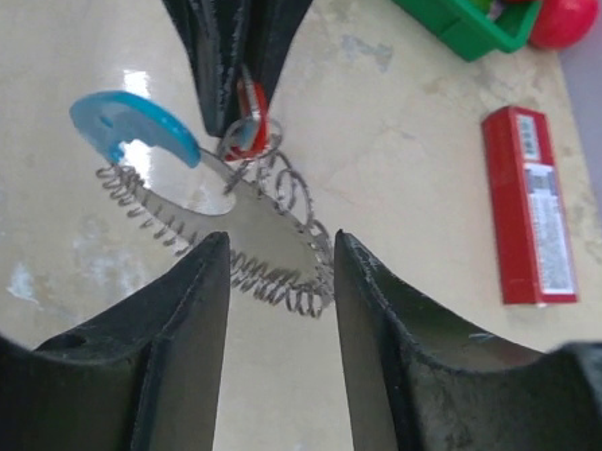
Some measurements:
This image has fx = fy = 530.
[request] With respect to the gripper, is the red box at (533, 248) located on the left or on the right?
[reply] Right
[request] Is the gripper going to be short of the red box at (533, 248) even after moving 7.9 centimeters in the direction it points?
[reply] Yes
